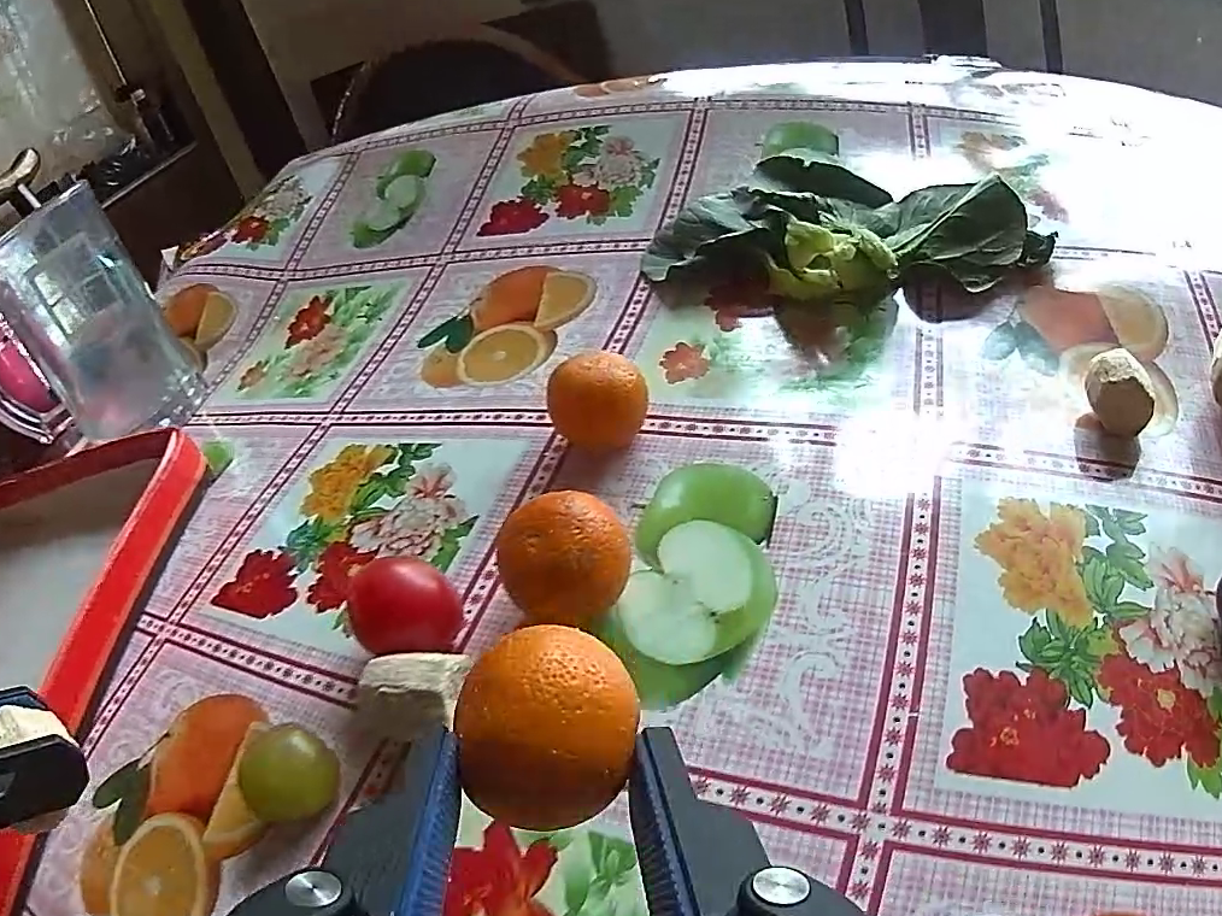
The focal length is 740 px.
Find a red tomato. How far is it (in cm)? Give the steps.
Position in the image: (401, 604)
Edges: (346, 606), (460, 602)
Size in the image = √((460 - 346)² + (606 - 602)²) = 114 px
Physical size ≈ 3.2 cm
Depth = focal length × physical size / size in the image = 740 × 3.2 / 114 = 20.8 cm
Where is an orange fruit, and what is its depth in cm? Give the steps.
Position in the image: (550, 708)
Edges: (546, 624), (546, 829)
Size in the image = 829 - 624 = 205 px
Physical size ≈ 3.3 cm
Depth = focal length × physical size / size in the image = 740 × 3.3 / 205 = 11.9 cm
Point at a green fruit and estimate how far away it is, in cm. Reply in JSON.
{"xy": [288, 773], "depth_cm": 17.5}
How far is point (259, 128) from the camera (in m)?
1.537
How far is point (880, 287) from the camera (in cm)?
25.7
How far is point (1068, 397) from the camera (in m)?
0.201
